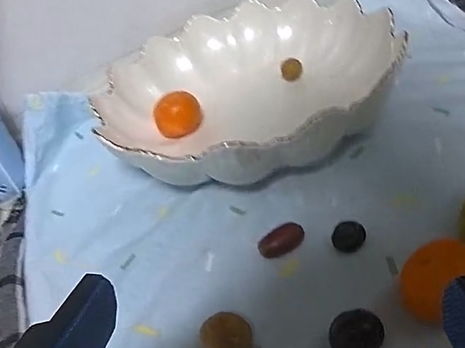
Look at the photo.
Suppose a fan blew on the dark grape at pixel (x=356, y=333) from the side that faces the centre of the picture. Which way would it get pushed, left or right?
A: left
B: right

B

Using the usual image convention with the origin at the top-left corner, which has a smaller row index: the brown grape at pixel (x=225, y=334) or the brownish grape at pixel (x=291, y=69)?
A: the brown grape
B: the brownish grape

B

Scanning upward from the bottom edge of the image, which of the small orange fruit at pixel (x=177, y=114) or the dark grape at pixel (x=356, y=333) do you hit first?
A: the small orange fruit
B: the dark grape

B

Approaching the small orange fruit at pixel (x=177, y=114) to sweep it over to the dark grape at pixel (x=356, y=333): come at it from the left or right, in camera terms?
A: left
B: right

A

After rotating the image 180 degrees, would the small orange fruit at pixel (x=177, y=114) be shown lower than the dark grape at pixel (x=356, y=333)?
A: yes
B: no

A

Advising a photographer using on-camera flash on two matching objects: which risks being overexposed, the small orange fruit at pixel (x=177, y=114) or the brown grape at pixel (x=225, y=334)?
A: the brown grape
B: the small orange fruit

A

